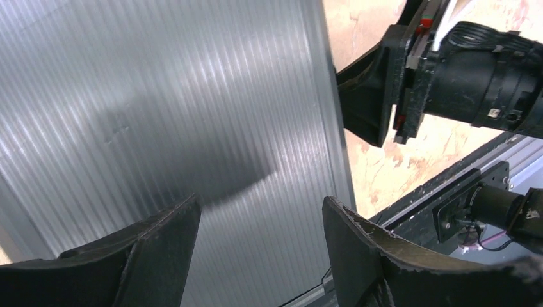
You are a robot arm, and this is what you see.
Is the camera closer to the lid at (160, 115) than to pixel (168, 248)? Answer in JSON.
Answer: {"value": false}
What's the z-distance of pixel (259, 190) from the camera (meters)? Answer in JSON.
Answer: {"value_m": 0.178}
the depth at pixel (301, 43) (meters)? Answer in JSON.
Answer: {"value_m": 0.169}
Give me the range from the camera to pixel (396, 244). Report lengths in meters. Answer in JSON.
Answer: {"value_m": 0.083}
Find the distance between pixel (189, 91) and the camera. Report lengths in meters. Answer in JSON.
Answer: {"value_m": 0.150}
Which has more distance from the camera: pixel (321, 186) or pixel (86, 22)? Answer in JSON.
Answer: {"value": "pixel (321, 186)"}
